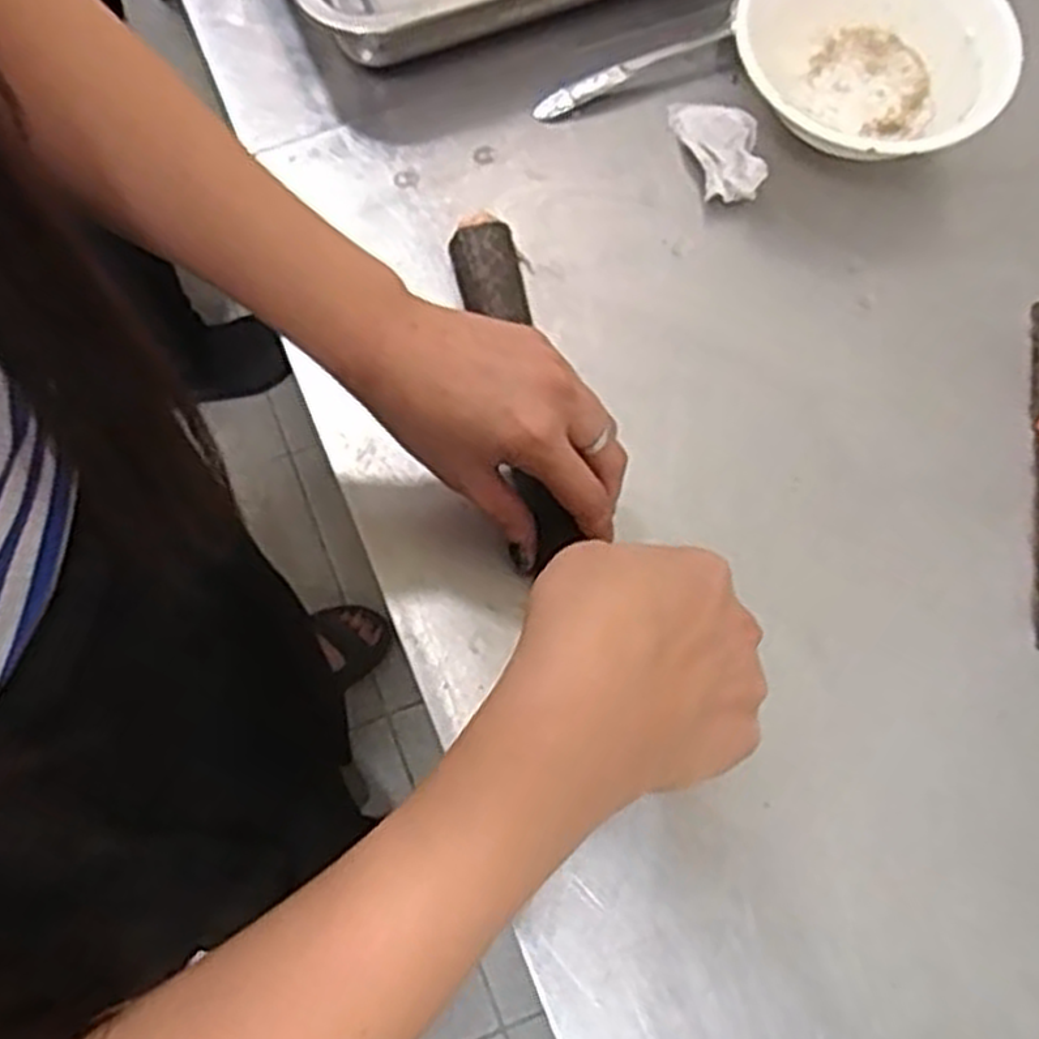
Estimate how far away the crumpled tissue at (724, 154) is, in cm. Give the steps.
Edge pixels: (668, 126), (757, 126)
True size ≈ 4.8 cm
Size in the image = 757 - 668 = 89 px
Focal length ≈ 1000 px
Distance from the camera = focal length · true size / size in the image = 1000 · 4.8 / 89 = 53.9 cm
